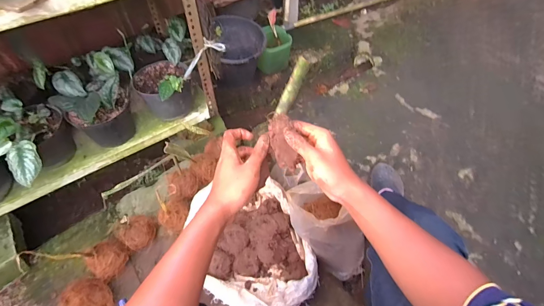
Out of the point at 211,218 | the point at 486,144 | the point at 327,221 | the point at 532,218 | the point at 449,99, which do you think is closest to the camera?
the point at 211,218

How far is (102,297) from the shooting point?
2.549ft

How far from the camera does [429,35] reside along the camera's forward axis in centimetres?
161.1

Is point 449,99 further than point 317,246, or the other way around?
point 449,99

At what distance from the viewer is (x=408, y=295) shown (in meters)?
0.422

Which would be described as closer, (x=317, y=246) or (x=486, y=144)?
(x=317, y=246)

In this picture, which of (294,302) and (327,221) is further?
(294,302)

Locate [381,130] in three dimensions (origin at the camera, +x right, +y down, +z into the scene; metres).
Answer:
(0.440, -0.089, 1.191)

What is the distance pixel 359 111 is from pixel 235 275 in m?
0.812

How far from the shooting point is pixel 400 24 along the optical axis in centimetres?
168.0

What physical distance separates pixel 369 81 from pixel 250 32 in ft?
1.916

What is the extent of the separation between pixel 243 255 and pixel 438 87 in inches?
52.79

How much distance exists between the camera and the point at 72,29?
1.066m

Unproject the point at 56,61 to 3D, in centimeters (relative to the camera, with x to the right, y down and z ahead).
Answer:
(-78.9, -33.6, 108.7)

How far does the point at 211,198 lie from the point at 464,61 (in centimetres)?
154.4

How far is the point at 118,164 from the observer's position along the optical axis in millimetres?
1142

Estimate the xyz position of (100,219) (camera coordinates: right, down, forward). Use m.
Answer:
(-0.544, 0.210, 0.942)

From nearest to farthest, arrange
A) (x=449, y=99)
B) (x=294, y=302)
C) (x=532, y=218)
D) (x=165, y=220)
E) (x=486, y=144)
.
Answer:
(x=294, y=302) → (x=165, y=220) → (x=532, y=218) → (x=486, y=144) → (x=449, y=99)

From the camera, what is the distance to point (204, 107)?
104.3cm

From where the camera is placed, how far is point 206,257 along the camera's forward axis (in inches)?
14.95

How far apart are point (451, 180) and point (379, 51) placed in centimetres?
76.8

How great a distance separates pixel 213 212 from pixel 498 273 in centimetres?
94.6

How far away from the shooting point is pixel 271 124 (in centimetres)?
46.1
